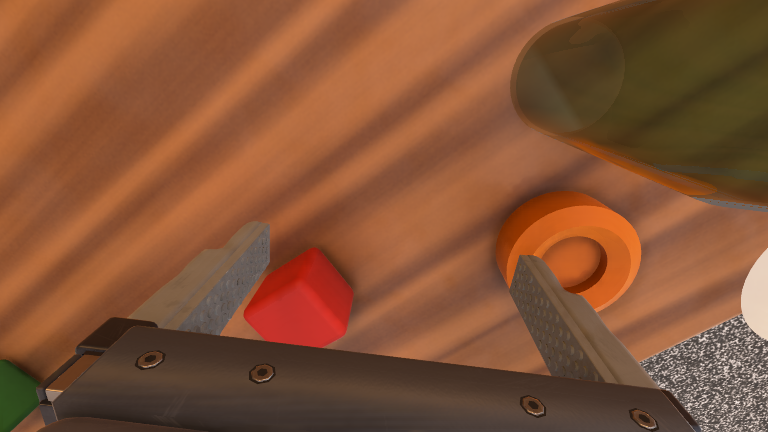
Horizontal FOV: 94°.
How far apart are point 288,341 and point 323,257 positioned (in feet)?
0.166

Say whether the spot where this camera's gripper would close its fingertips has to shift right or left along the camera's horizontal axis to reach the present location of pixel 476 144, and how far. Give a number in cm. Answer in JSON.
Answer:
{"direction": "right", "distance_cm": 4.7}

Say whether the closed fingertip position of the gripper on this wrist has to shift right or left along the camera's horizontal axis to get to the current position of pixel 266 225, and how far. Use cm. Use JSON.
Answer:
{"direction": "left", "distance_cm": 5.5}

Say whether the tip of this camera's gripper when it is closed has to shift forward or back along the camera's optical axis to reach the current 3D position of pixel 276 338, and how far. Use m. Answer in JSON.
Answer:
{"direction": "forward", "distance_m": 0.032}

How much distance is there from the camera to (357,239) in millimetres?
219

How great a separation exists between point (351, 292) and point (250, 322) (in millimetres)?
61

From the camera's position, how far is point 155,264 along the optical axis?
231 mm

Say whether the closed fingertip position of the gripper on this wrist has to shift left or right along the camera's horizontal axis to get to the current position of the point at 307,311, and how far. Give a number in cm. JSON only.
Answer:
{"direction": "left", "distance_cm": 4.4}

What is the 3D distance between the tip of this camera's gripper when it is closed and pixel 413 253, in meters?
0.060

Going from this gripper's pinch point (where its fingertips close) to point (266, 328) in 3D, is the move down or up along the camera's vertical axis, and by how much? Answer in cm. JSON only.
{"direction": "down", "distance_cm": 4.1}

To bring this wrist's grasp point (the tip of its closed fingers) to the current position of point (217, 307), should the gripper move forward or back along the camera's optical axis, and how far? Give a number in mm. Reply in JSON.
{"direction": "back", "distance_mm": 49}

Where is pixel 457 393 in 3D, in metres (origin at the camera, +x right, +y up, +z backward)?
(0.014, -0.033, -0.067)

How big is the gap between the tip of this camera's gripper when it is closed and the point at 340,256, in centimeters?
6.9

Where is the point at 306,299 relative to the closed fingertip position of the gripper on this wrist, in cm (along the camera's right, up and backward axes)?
(-4.4, -2.4, -2.2)

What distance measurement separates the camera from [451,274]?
226mm

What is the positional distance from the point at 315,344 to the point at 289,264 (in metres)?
0.049

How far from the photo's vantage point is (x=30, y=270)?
236 mm

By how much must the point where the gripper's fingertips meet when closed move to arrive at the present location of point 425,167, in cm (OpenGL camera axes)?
(2.0, 4.6, -3.8)

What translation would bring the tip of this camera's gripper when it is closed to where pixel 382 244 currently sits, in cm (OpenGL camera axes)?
(-0.5, 0.2, -5.7)

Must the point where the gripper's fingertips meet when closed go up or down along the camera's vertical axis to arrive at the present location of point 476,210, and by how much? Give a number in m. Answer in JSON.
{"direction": "up", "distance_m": 0.022}
